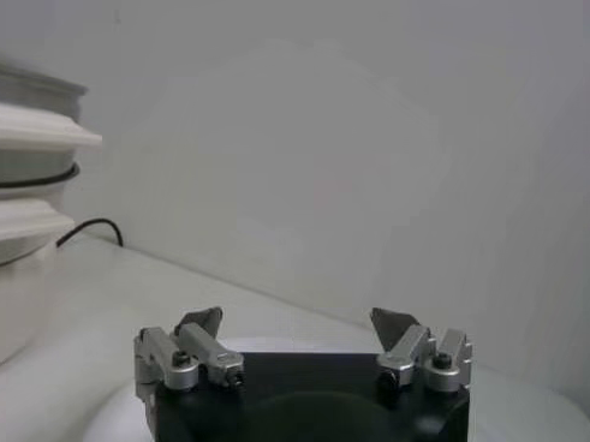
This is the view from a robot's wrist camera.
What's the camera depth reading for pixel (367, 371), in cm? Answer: About 15.5 cm
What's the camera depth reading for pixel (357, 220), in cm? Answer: About 50.8 cm
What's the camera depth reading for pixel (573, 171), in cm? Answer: About 44.0 cm
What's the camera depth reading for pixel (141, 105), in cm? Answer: About 56.9 cm
